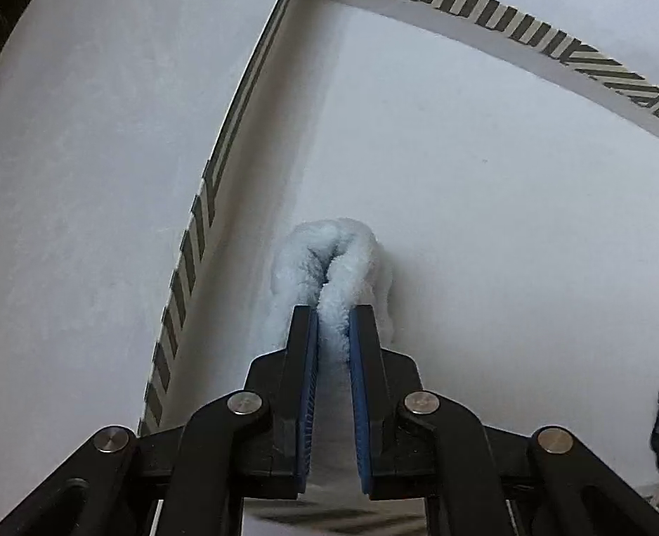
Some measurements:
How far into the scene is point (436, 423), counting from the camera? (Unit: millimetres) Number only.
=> 76
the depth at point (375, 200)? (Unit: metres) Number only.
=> 0.180
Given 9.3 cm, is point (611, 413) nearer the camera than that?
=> Nope
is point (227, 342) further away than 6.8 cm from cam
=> Yep
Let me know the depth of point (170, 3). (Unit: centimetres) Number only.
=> 17.6
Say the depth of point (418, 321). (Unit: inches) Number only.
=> 6.9
